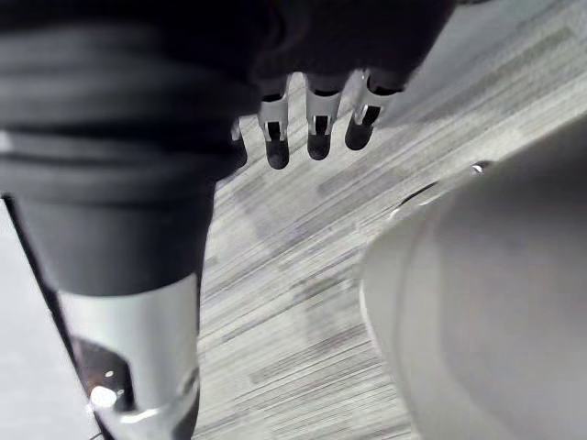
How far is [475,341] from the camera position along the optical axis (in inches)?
5.83

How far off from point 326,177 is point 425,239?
1.779ft

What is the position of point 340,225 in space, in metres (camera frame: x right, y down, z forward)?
(0.130, -0.011, 0.649)

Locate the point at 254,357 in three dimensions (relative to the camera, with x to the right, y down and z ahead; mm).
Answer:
(-84, 341, 745)

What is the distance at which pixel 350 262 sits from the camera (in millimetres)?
641

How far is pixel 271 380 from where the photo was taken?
2.383ft

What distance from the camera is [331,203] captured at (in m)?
0.656

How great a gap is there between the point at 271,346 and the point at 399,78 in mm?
734

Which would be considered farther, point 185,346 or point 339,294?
point 339,294

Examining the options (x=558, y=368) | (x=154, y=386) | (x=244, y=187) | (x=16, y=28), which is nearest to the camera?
(x=16, y=28)

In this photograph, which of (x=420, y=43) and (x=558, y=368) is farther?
(x=558, y=368)

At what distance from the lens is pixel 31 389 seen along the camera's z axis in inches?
32.91

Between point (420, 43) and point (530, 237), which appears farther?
point (530, 237)

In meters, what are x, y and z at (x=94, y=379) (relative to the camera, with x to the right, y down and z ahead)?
(-0.043, 0.034, 0.062)

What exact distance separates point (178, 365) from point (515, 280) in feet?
0.530

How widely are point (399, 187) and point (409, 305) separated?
45.9 cm

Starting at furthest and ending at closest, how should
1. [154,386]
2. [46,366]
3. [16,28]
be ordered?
[46,366] → [154,386] → [16,28]

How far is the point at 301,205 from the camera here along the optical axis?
2.257 ft

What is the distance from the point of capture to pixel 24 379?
0.836 metres

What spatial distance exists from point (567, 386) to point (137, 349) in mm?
172

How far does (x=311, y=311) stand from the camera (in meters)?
0.681

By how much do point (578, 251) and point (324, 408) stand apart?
68.8cm

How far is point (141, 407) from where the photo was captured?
6.9 cm
